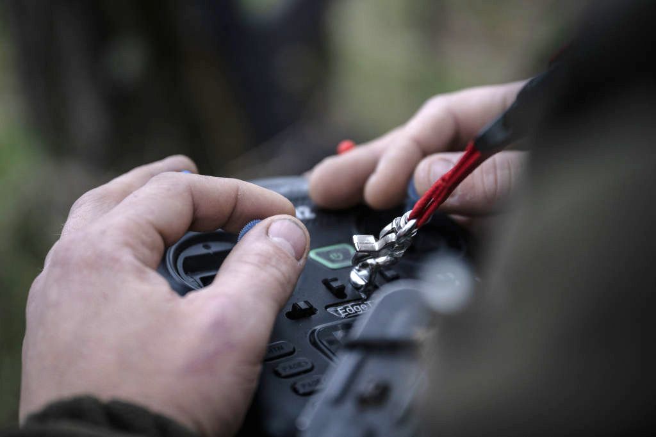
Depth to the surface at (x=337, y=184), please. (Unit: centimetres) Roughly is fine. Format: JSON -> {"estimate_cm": 57}
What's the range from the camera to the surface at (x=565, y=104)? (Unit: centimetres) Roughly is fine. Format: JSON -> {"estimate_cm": 32}
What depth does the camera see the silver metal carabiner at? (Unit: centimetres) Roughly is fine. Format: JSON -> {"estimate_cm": 47}
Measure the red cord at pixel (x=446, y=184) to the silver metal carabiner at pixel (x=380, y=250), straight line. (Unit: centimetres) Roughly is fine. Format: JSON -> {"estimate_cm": 5}
